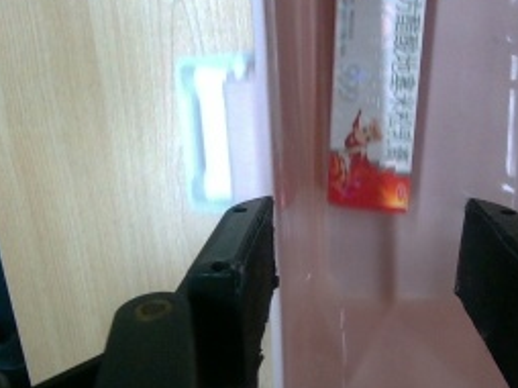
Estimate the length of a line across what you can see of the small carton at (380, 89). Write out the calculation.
Physical size ≈ 3.9 cm
Endpoints: (333, 87), (417, 91)
Size in the image = sqrt((417 - 333)^2 + (91 - 87)^2) = 84 px
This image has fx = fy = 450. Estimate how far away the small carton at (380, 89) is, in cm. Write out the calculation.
Depth = focal length * physical size / size in the image = 450 * 3.9 / 84 = 20.9 cm
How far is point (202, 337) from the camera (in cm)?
7.4
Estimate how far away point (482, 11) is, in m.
0.21
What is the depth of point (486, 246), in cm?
8.9
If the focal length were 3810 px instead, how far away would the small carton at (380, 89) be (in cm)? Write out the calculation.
Depth = focal length * physical size / size in the image = 3810 * 3.9 / 84 = 176.9 cm
